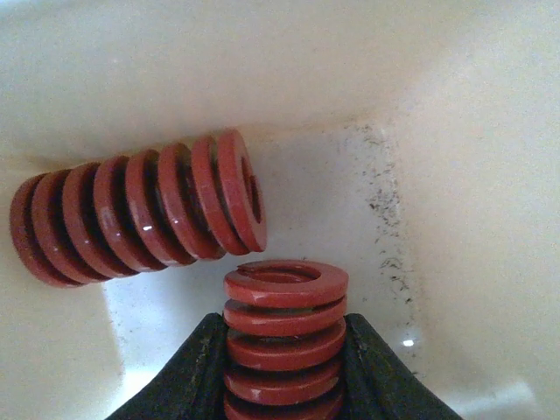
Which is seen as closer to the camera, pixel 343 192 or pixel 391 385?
pixel 391 385

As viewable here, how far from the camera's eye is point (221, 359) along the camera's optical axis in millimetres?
74

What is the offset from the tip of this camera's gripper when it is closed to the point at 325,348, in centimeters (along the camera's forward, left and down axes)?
(-2.2, -0.8, -0.4)

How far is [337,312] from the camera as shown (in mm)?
78

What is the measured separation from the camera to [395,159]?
0.097m

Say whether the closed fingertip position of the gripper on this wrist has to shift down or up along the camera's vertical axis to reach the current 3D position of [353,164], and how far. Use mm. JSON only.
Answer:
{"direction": "up", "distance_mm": 48}

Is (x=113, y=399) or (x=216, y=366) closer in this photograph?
(x=216, y=366)

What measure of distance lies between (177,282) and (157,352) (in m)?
0.024

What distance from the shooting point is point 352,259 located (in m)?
0.101

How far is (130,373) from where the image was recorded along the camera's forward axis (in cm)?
10.8

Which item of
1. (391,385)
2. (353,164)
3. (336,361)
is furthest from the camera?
(353,164)

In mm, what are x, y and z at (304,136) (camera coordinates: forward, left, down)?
(99, -6, -23)

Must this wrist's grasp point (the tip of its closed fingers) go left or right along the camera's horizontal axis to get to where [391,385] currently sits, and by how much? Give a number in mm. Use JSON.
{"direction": "right", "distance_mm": 17}

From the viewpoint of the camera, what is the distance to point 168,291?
0.342 ft

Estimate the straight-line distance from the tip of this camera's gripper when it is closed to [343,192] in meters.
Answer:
0.043

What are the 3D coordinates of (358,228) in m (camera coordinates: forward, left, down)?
(0.100, -0.021, 0.004)

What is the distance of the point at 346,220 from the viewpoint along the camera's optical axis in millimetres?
100

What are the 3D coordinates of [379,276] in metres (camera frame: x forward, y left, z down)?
(0.100, -0.027, 0.018)

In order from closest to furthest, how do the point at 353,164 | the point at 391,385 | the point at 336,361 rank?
1. the point at 391,385
2. the point at 336,361
3. the point at 353,164

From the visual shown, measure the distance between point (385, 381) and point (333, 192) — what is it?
0.055 m

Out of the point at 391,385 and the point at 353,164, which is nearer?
the point at 391,385

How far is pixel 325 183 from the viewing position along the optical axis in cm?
10.0

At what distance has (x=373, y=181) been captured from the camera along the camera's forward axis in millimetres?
99

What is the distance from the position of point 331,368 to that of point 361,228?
0.133 feet

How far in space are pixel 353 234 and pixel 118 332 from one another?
0.261 ft
